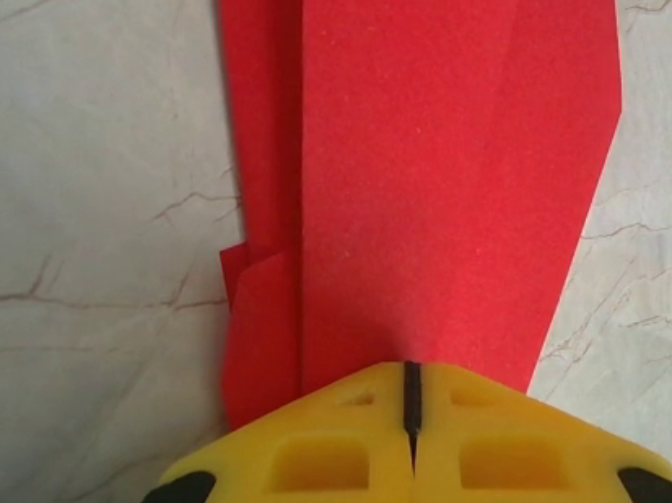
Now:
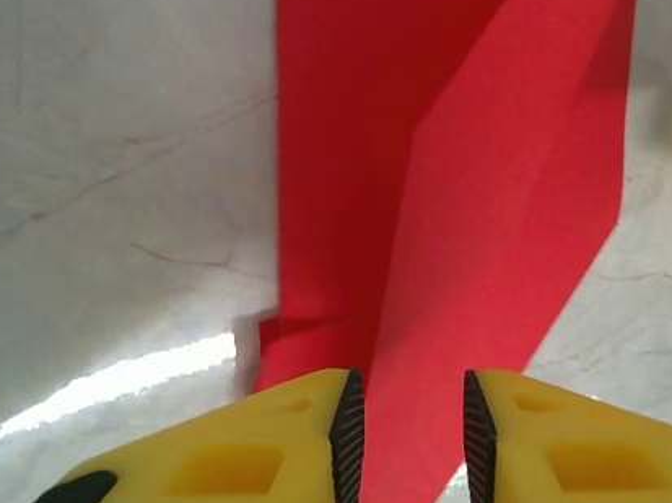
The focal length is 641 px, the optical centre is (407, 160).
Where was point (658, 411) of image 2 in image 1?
[653, 391]
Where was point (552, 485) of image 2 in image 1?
on the gripper
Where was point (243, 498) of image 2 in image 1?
on the gripper
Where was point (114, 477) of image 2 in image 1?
on the gripper
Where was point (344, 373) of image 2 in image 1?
on the gripper
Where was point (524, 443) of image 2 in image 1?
on the gripper
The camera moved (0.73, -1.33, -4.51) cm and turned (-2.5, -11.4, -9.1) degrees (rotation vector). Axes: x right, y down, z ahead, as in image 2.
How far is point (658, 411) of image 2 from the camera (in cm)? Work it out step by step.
Match in image 1: (653, 391)
Lens distortion: small
With the camera's turn undone = (653, 391) rotated by (2.5, 11.4, 9.1) degrees = (764, 430)
Shift in x = 764 − 658 = 106 px
Pixels from centre = 764 − 407 = 357 px
Depth = (focal length × move right − pixels from centre × move ahead) ÷ shift = (641 × 0.73 − 357 × (-4.51)) ÷ 106 = (467.93 − (-1610.07)) ÷ 106 = 2078 ÷ 106 = 19.6 cm
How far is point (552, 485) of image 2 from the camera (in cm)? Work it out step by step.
Match in image 1: it moves with the camera, so can't triangulate
Estimated depth ≈ 6.1 cm
